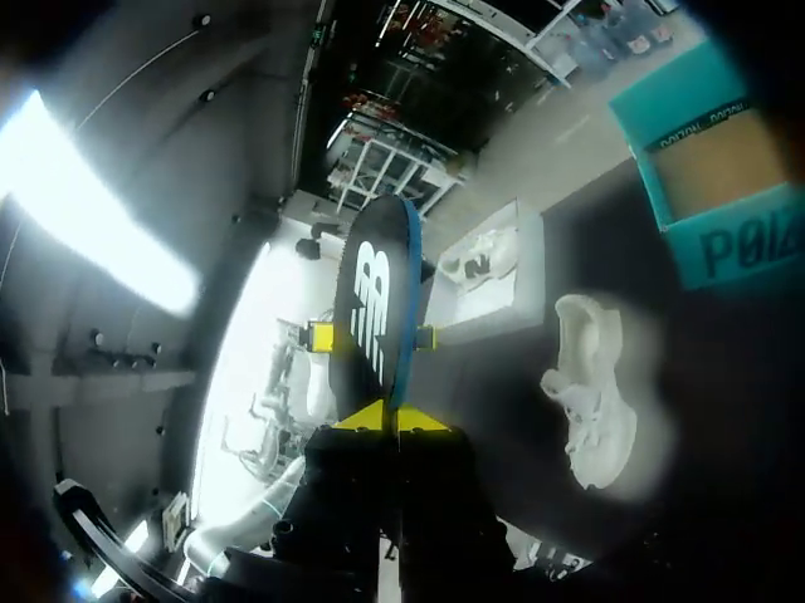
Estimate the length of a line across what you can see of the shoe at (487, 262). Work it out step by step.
Actual size ≈ 11.2 cm
Edge pixels: (474, 243), (498, 277)
Size in pixels = sqrt((498 - 474)^2 + (277 - 243)^2) = 42 px
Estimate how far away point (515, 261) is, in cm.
60.7
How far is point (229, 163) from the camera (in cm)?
286.9
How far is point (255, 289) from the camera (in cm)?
424.7
